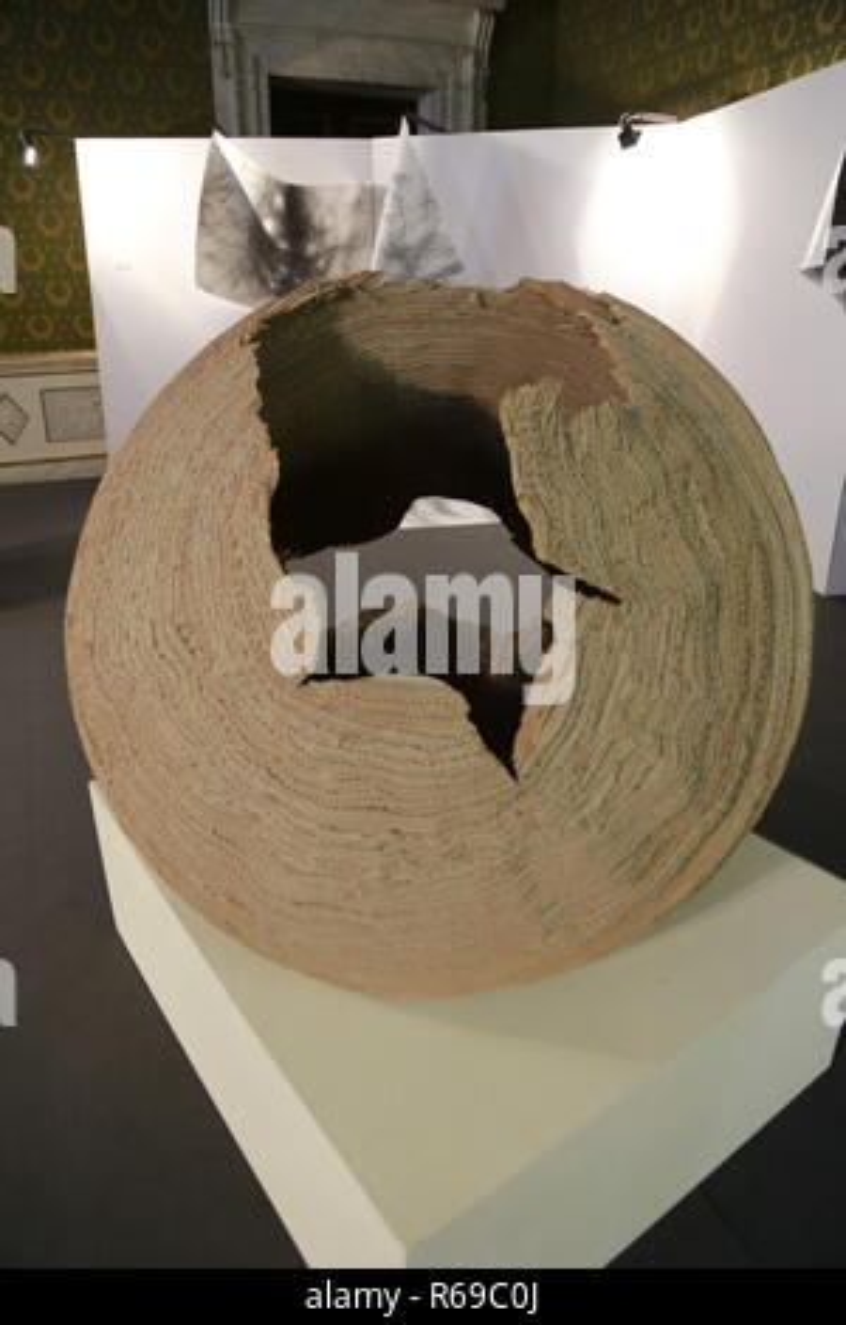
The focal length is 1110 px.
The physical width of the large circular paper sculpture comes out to 0.85 meters.
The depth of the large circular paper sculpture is 1.21 meters.
